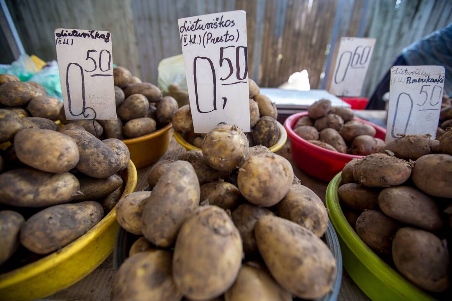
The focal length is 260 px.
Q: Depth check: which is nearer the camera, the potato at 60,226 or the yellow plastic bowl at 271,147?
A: The potato.
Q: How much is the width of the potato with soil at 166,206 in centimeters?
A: About 5.6 cm.
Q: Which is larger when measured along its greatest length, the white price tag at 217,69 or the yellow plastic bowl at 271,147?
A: The yellow plastic bowl.
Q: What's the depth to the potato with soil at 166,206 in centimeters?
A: About 33.0 cm.
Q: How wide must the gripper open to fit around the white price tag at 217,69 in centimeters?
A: About 11.7 cm.
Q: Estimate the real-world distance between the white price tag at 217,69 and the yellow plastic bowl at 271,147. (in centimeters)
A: About 20.3 cm.
